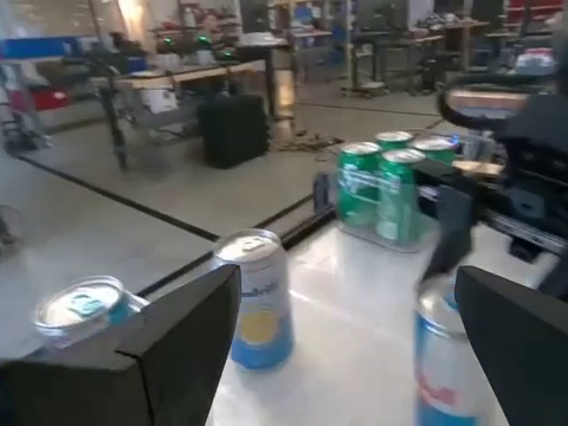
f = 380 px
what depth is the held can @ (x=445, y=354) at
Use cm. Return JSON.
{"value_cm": 21.4}
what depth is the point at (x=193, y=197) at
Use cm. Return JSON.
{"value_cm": 320.9}
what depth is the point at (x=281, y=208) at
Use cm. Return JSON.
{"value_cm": 282.4}
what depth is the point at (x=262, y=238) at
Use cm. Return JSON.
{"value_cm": 34.7}
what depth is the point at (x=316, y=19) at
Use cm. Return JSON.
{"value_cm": 462.1}
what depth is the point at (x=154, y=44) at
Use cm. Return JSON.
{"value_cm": 345.0}
